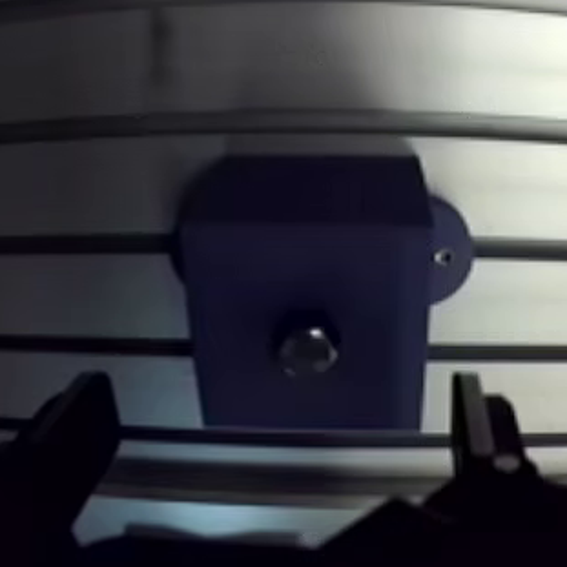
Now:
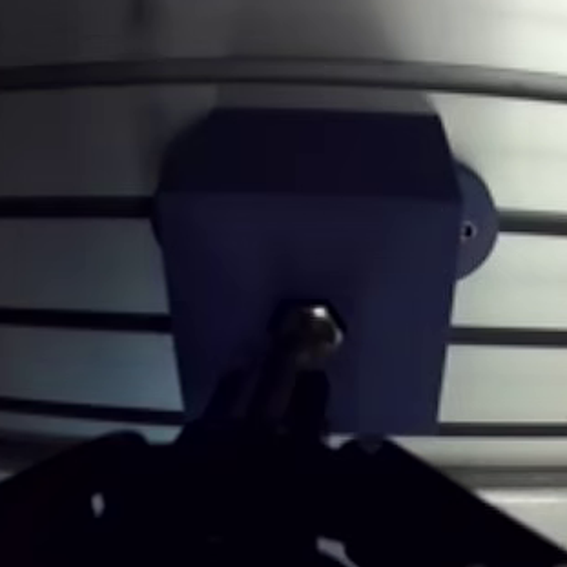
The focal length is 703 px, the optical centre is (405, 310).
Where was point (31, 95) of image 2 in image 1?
[62, 145]
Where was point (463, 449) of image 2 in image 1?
[447, 460]
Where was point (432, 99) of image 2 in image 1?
[412, 142]
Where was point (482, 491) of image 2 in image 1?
hidden
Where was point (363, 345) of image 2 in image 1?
[354, 361]
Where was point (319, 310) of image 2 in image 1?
[316, 332]
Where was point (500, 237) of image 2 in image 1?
[476, 263]
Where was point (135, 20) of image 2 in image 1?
[154, 79]
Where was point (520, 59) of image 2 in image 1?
[489, 104]
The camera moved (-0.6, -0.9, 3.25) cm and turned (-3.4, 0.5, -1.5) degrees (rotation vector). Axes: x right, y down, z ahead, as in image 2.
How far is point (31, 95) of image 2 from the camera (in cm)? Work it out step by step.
In image 1: (62, 145)
Lens distortion: too large to triangulate
Estimated depth ~ 21.1 cm
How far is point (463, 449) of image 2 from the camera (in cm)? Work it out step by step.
In image 1: (447, 460)
Lens distortion: small
Without the rotation = (447, 460) rotated by (3.4, -0.5, 1.5) degrees = (437, 418)
Shift in y = 418 - 449 = -31 px
Pixels from centre = 418 - 310 = 108 px
Depth = (focal length * move down - pixels from centre * move ahead) / shift = (703 * (-0.9) - 108 * 3.25) / (-31) = (-632.7 - 351) / (-31) = -983.7 / (-31) = 31.7 cm
